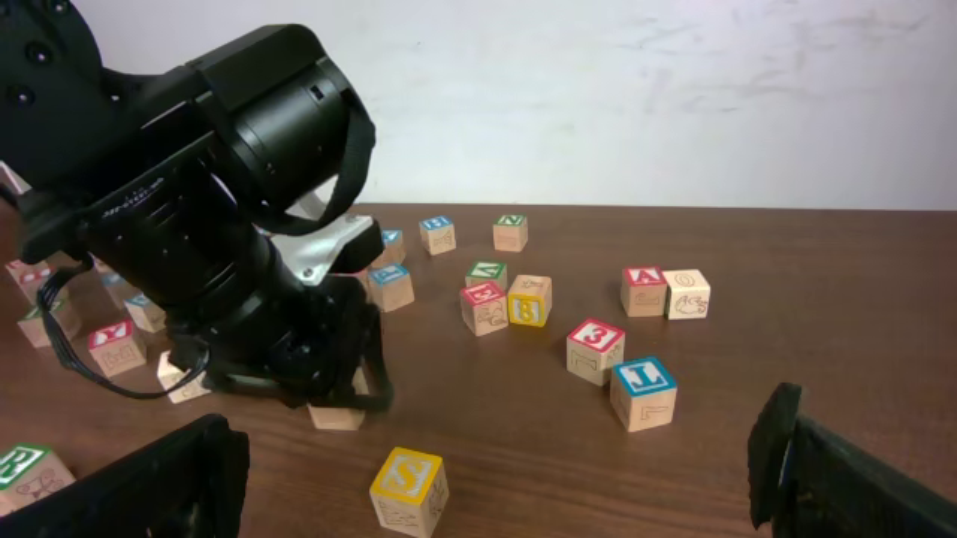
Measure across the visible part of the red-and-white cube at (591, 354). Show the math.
Physical size ≈ 4.0 cm
Edge pixels: (581, 375), (607, 324)
Size in pixels = √((607 − 581)² + (375 − 324)²) = 57 px
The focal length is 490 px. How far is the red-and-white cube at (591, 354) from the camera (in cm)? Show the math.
Depth = focal length × physical size ÷ size in pixels = 490 × 4.0 ÷ 57 = 34.4 cm
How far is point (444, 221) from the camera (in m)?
0.538
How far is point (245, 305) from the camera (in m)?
0.231
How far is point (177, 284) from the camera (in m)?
0.207
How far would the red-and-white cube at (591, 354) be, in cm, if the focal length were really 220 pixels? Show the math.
Depth = focal length × physical size ÷ size in pixels = 220 × 4.0 ÷ 57 = 15.4 cm
